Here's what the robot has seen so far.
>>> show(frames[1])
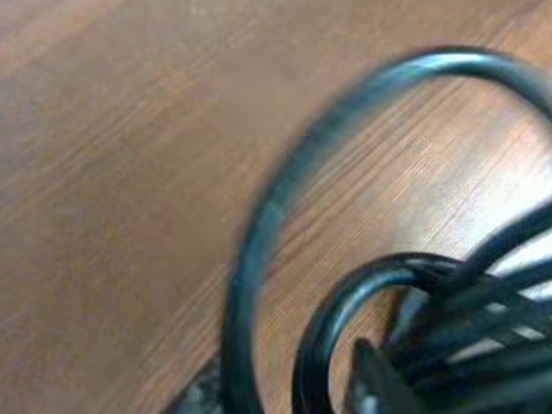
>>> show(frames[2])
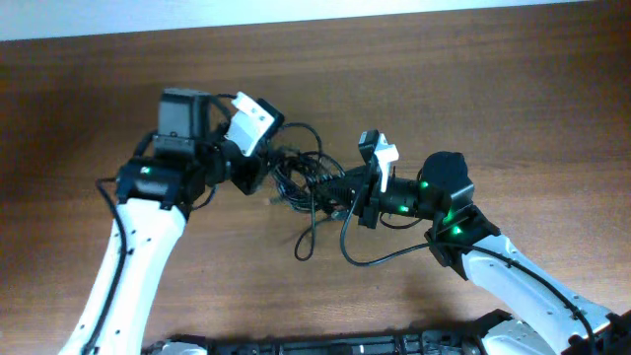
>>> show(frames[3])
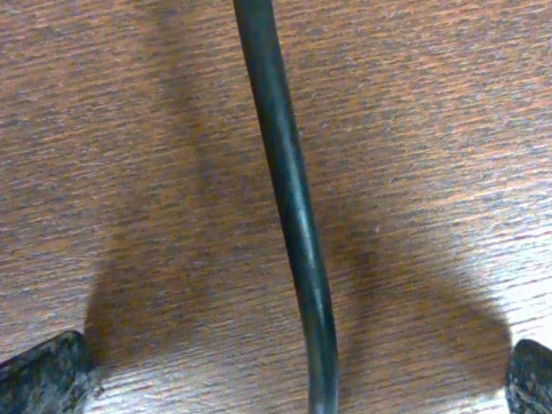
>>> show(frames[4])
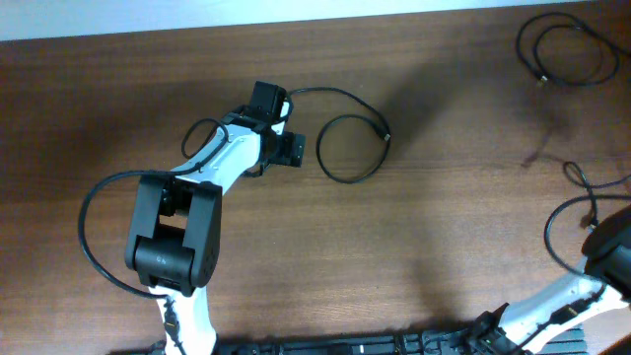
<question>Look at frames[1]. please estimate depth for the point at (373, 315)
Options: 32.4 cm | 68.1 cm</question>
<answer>32.4 cm</answer>
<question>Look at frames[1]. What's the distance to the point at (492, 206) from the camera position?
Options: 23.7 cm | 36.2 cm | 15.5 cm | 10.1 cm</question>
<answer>36.2 cm</answer>
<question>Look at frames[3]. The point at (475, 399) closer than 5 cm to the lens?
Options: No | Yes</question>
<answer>No</answer>
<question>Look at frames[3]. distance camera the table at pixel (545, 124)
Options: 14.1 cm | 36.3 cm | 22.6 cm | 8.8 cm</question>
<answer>8.8 cm</answer>
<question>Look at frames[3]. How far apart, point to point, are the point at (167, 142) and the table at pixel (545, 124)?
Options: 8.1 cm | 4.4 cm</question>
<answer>8.1 cm</answer>
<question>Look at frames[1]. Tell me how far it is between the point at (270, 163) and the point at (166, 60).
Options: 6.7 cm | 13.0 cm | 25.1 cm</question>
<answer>13.0 cm</answer>
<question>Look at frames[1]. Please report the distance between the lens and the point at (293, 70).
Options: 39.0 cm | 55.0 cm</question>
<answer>39.0 cm</answer>
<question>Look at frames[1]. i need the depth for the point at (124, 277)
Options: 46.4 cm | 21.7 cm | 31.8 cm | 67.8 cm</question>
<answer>31.8 cm</answer>
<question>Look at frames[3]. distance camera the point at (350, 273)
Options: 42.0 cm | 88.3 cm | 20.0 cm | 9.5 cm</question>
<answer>9.5 cm</answer>
